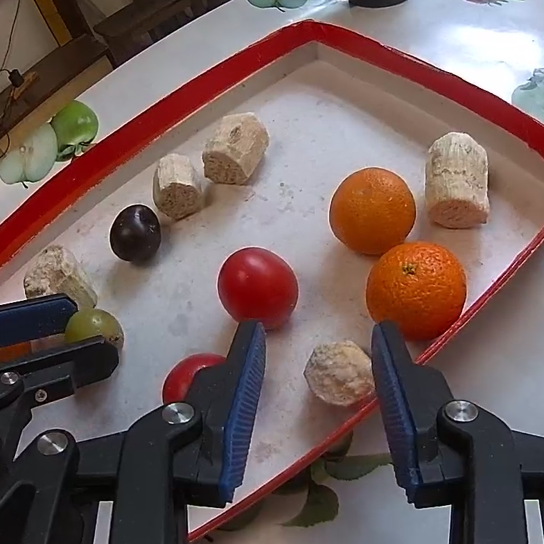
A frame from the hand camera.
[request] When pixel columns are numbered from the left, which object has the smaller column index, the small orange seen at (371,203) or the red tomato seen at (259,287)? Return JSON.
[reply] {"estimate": "the red tomato"}
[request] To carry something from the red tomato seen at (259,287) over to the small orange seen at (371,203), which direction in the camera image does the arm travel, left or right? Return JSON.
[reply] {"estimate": "right"}
